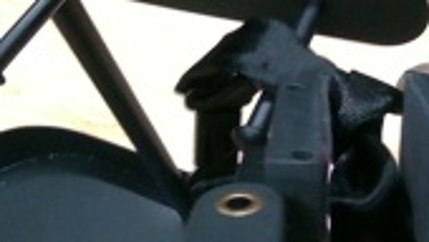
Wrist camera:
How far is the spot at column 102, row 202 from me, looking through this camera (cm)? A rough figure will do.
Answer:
33 centimeters
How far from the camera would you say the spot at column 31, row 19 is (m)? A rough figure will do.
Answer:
0.14 meters
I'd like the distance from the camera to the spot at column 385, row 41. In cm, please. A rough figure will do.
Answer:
12 centimeters
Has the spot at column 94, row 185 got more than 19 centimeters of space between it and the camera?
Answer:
yes
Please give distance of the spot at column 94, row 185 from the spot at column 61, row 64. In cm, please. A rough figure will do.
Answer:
12 centimeters
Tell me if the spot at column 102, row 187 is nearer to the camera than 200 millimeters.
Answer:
no
